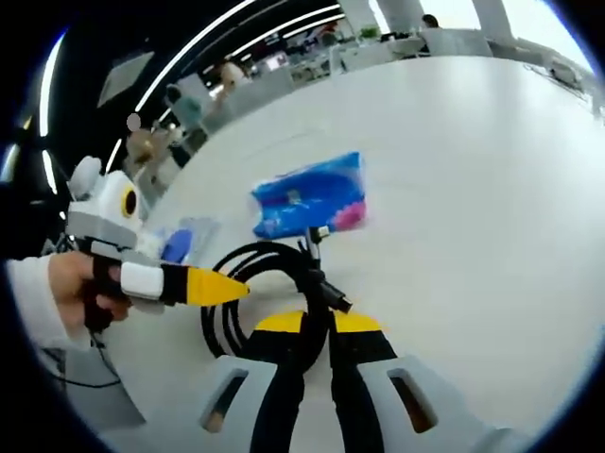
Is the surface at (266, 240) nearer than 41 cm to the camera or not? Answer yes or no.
yes
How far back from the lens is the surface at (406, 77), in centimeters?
40.8 cm
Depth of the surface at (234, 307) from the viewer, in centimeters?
15.0 cm
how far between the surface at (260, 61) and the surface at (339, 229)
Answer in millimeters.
3627 mm
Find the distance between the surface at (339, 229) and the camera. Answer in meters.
0.183 m
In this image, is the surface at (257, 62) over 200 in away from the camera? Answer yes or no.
no
